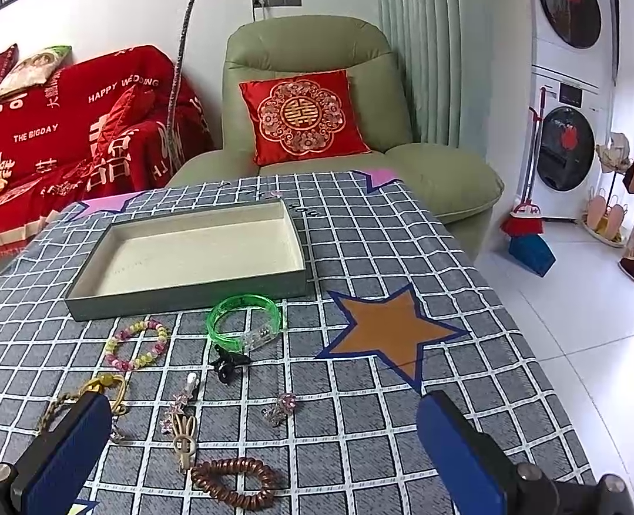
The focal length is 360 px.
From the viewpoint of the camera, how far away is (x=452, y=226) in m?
0.983

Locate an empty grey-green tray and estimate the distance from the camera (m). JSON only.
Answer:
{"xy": [184, 299], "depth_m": 0.373}

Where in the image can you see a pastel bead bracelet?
(135, 343)

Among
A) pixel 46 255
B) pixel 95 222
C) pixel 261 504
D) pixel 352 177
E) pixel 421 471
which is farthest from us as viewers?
pixel 352 177

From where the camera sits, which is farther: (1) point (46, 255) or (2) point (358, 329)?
(1) point (46, 255)

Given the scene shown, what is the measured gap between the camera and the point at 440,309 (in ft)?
1.260

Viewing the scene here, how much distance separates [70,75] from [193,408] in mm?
1883

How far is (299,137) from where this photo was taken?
3.932ft

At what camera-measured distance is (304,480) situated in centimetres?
22.1

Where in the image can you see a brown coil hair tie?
(235, 482)

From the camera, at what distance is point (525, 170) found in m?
1.389

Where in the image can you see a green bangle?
(246, 316)

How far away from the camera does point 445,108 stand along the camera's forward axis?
1243 millimetres

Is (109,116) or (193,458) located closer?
(193,458)

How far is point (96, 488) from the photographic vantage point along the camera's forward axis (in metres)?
0.195

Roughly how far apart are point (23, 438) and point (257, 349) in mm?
249

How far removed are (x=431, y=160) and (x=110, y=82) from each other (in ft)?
4.866

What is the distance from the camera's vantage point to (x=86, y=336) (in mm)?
339

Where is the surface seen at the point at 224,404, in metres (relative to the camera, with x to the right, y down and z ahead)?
(-0.075, 0.123, 0.278)

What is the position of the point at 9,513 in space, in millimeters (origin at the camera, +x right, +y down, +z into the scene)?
(-58, 49, 37)

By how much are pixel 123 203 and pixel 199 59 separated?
133.4 centimetres
